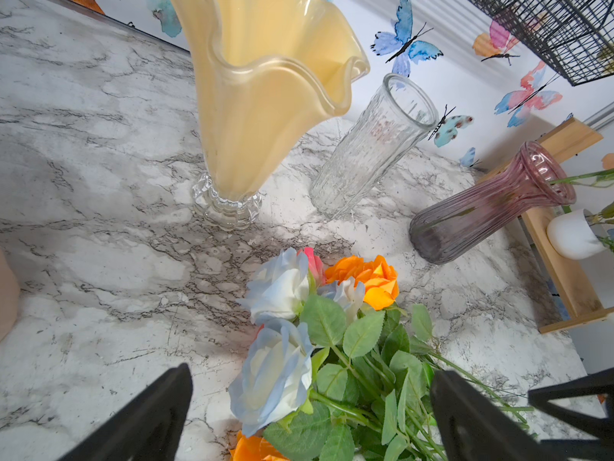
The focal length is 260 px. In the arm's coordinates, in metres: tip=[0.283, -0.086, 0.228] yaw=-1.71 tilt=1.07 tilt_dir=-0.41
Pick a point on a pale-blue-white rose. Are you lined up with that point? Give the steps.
Pale-blue-white rose: pixel (276, 375)
Going straight down, the gripper lands at: (239, 389)
Error right in the image ≈ 0.019 m
Error up in the image ≈ 0.008 m
Image right, in the arm's axes = (cos(yaw), sin(yaw)) = (cos(-1.71), sin(-1.71)) = (-0.139, -0.990)
Image up, in the arm's axes = (-sin(yaw), cos(yaw)) = (0.990, -0.139)
Move = error right · image right + error up · image up = 0.019 · (-0.139, -0.990) + 0.008 · (0.990, -0.139) = (0.005, -0.020) m
New position = tip + move = (0.283, -0.086) + (0.005, -0.020) = (0.288, -0.106) m
Distance to move = √(0.005² + (-0.020)²) = 0.021 m
Lined up (within 0.02 m)? 0.021 ≥ 0.02, so no
